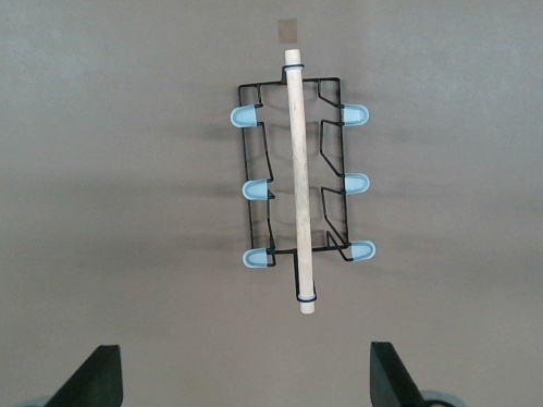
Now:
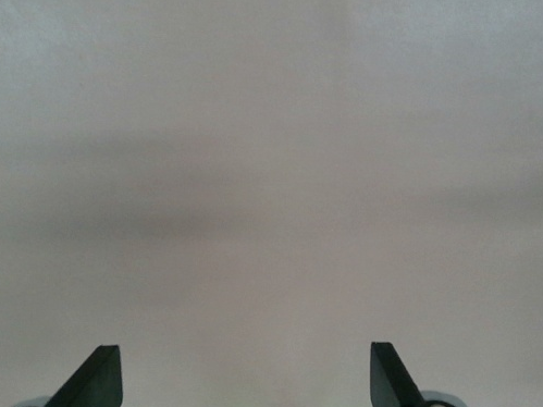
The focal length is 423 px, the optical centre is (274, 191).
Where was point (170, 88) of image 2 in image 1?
[192, 121]
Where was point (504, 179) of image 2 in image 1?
[495, 236]
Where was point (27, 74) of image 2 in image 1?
[62, 94]
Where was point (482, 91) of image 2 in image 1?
[478, 153]
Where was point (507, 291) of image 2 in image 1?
[494, 347]
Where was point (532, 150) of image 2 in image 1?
[522, 212]
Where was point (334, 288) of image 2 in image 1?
[326, 328]
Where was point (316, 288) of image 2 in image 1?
[308, 327]
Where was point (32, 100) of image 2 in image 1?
[62, 118]
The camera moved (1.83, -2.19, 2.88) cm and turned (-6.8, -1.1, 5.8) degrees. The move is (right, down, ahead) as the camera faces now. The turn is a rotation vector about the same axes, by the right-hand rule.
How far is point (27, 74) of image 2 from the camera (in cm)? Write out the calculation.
In image 1: (62, 94)
Lens distortion: small
With the camera's turn undone = (62, 94) rotated by (6.8, 1.1, -5.8) degrees = (54, 63)
Shift in x = 54 − 27 = 27 px
Pixels from centre = 54 − 274 = -220 px
Depth = (focal length × move right − pixels from centre × move ahead) / shift = (423 × 1.83 − (-220) × 2.88) / 27 = (774.09 − (-633.6)) / 27 = 1407.69 / 27 = 52.1 cm
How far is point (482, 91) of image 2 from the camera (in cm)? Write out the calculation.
In image 1: (478, 153)
Lens distortion: small
With the camera's turn undone = (478, 153) rotated by (6.8, 1.1, -5.8) degrees = (485, 79)
Shift in y = 79 − 91 = -12 px
Pixels from centre = 79 − 191 = -112 px
Depth = (focal length × move down − pixels from centre × move ahead) / shift = (423 × (-2.19) − (-112) × 2.88) / (-12) = (-926.37 − (-322.56)) / (-12) = -603.81 / (-12) = 50.3 cm
